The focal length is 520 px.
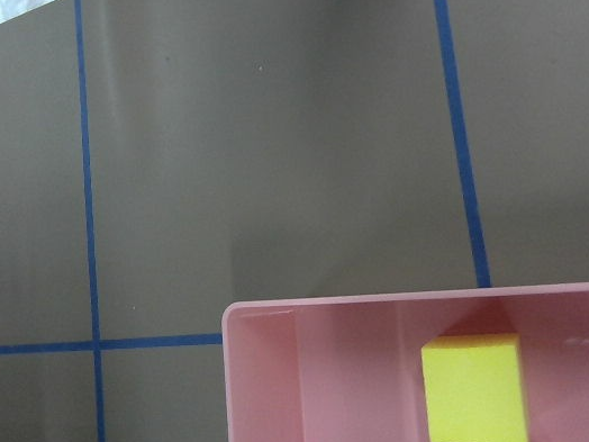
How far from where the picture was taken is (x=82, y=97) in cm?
59.3

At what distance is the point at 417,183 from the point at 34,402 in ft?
1.639

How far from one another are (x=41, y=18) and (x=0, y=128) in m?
0.145

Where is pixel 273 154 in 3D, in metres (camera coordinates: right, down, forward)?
(-0.019, -0.062, 0.484)

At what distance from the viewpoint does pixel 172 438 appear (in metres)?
0.522

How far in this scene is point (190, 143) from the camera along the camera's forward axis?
525 millimetres

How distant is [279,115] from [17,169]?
35.8 centimetres

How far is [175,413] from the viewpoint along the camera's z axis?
1.711ft

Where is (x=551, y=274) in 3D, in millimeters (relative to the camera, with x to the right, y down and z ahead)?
(190, 40, 380)

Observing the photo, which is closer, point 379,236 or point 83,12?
point 379,236

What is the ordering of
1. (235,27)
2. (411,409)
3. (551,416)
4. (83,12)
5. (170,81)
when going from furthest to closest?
1. (83,12)
2. (170,81)
3. (235,27)
4. (411,409)
5. (551,416)

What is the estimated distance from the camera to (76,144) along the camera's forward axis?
0.593 meters

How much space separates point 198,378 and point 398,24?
376mm

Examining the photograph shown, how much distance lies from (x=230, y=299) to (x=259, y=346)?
0.094m

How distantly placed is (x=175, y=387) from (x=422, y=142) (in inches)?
13.18

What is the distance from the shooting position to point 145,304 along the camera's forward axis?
54.3 cm

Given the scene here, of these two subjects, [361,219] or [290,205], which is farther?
[290,205]

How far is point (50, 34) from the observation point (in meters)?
0.621

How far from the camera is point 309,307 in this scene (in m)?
0.458

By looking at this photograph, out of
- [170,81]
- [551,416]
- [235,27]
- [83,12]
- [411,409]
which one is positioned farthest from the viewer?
[83,12]

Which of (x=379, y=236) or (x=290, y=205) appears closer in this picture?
(x=379, y=236)

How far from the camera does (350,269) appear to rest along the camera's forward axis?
0.448 m

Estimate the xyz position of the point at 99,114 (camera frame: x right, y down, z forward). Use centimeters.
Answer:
(-21.8, -12.0, 58.0)
